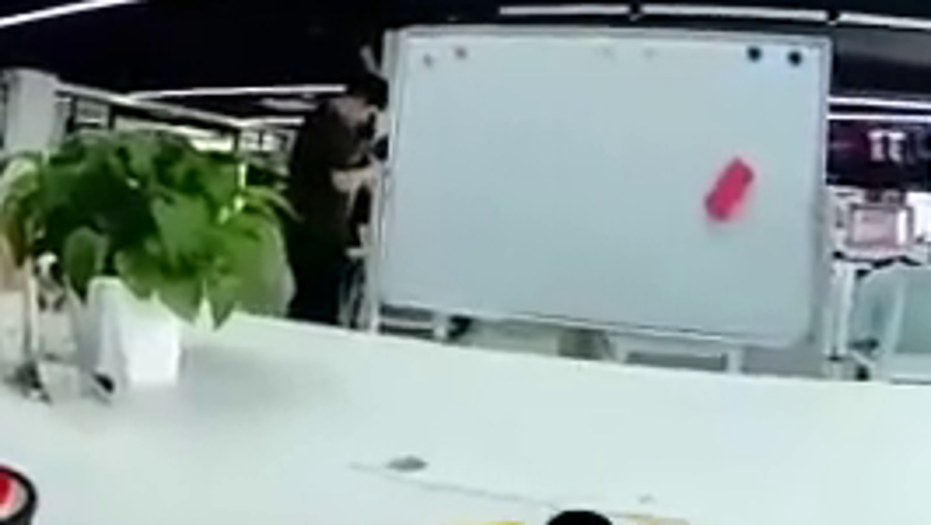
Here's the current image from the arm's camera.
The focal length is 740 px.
If someone claimed the plant is larger than the whiteboard at pixel (x=554, y=152), would they be in error?
Options: yes | no
yes
If a printed copy of the photo were rotated by 180 degrees twice, where would the plant be, left or right?
Options: right | left
left
To push the plant off the farther of the photo's left and right edges, which side of it do I poke, right or left?
Options: left | right
left
